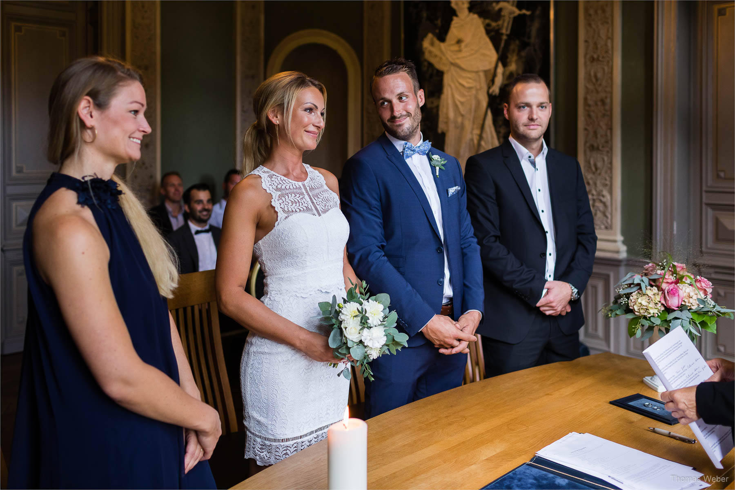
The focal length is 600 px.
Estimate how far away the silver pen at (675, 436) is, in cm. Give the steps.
Edge pixels: (648, 427), (695, 442)
Actual size across the line of sight ≈ 13.1 cm
Size in pixels = √((695 − 648)² + (442 − 427)²) = 49 px
Depth = focal length × actual size ÷ size in pixels = 600 × 13.1 ÷ 49 = 160.4 cm
